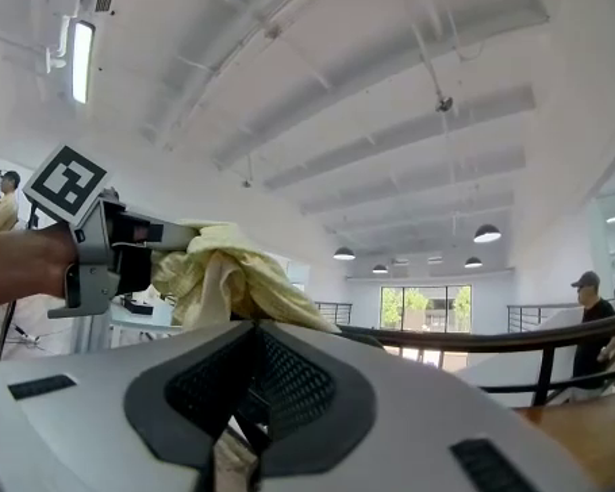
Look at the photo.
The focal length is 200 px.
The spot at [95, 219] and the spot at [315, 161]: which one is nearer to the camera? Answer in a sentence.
Of the spot at [95, 219] and the spot at [315, 161], nearest the camera position is the spot at [95, 219].
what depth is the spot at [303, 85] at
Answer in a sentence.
The distance between the lens and the spot at [303, 85] is 7.4 ft.
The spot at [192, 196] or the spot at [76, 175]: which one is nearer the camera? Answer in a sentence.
Of the spot at [192, 196] and the spot at [76, 175], the lower depth value goes to the spot at [76, 175].
